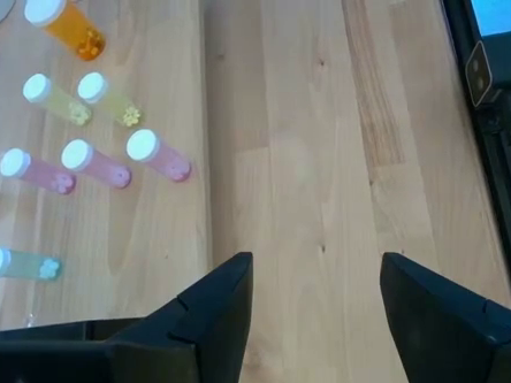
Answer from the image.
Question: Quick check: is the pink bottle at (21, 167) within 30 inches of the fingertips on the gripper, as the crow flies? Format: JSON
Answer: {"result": true}

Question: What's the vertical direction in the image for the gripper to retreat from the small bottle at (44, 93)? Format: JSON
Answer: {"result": "down"}

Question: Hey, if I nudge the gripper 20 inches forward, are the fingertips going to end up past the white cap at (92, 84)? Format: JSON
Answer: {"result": true}

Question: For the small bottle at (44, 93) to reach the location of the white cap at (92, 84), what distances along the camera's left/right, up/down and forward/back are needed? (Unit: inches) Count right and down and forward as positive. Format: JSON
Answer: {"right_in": 2.1, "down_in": -0.1, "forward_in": -0.7}

